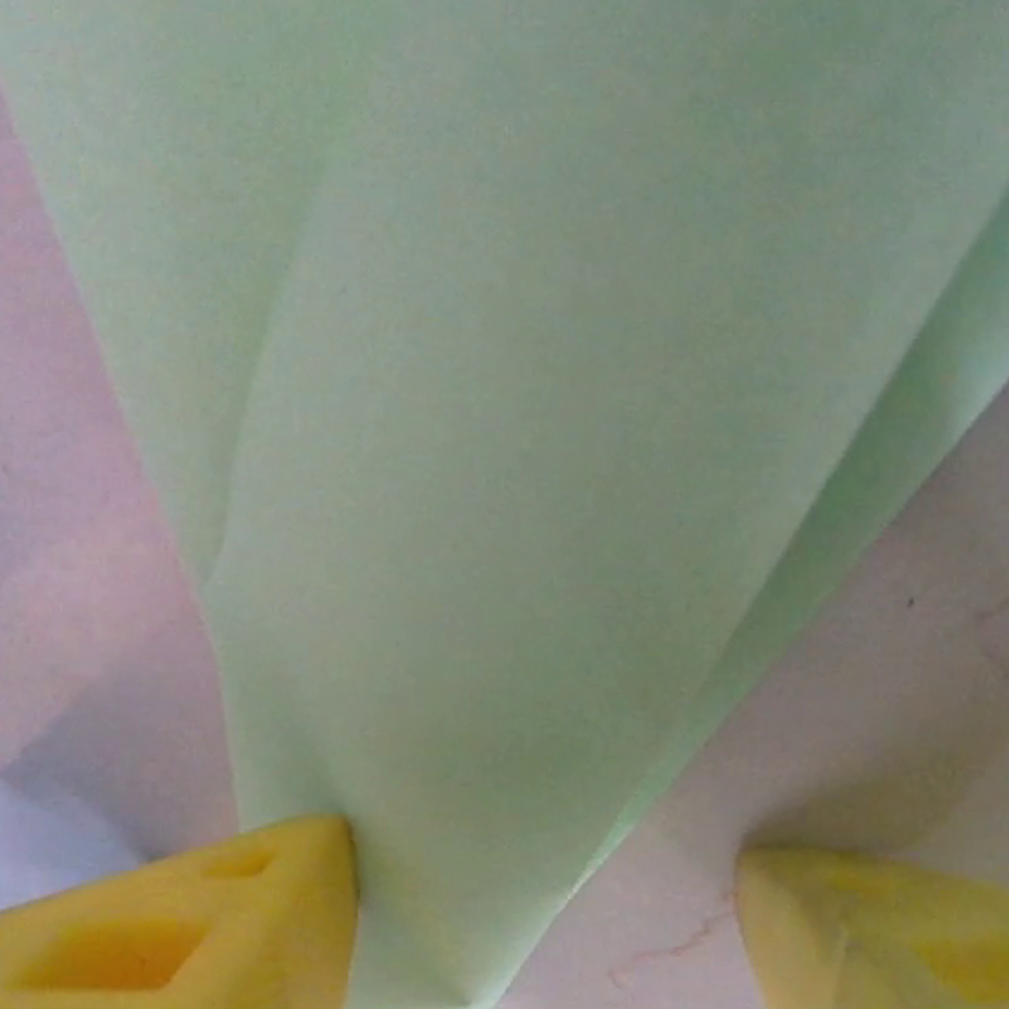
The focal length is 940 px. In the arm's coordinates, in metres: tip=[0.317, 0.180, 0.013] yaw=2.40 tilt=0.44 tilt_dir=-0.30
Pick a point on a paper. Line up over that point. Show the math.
Paper: at (545, 301)
Spot straight below the gripper: (567, 862)
Gap right in the picture ~ -0.002 m
Gap up in the picture ~ 0.060 m
Picture right, in the arm's axes = (cos(yaw), sin(yaw)) = (cos(2.40), sin(2.40)) = (-0.737, 0.675)
Picture up, in the arm's axes = (-sin(yaw), cos(yaw)) = (-0.675, -0.737)
Move = gap right * picture right + gap up * picture up = -0.002 * (-0.737, 0.675) + 0.060 * (-0.675, -0.737) = (-0.039, -0.046) m
Goal = tip + move = (0.317, 0.180) + (-0.039, -0.046) = (0.278, 0.134) m
Length of the move = sqrt((-0.039)**2 + (-0.046)**2) = 0.060 m
Lined up before the move (within 0.02 m)? 0.060 >= 0.02, so no
